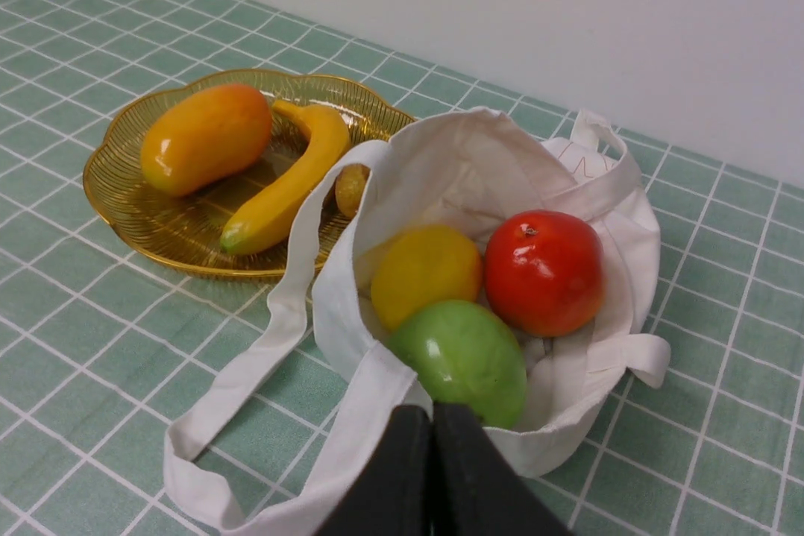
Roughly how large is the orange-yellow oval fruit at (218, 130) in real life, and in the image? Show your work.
Real size ≈ 10.6 cm
Endpoints: (141, 165), (269, 109)
Size in the image = √((269 − 141)² + (165 − 109)²) = 140 px
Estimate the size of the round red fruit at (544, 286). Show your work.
Real size ≈ 7.6 cm
Endpoints: (544, 210), (544, 336)
Size in the image = 336 − 210 = 126 px
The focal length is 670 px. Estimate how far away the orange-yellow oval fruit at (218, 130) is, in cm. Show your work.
Depth = focal length × real size ÷ size in the image = 670 × 10.6 ÷ 140 = 50.7 cm
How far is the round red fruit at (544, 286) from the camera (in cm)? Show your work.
Depth = focal length × real size ÷ size in the image = 670 × 7.6 ÷ 126 = 40.4 cm
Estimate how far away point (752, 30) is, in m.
0.537
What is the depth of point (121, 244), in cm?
48.6
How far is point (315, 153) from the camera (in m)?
0.516
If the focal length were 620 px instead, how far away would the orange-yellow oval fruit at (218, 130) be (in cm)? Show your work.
Depth = focal length × real size ÷ size in the image = 620 × 10.6 ÷ 140 = 46.9 cm
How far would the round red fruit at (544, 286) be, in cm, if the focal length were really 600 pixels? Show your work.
Depth = focal length × real size ÷ size in the image = 600 × 7.6 ÷ 126 = 36.2 cm
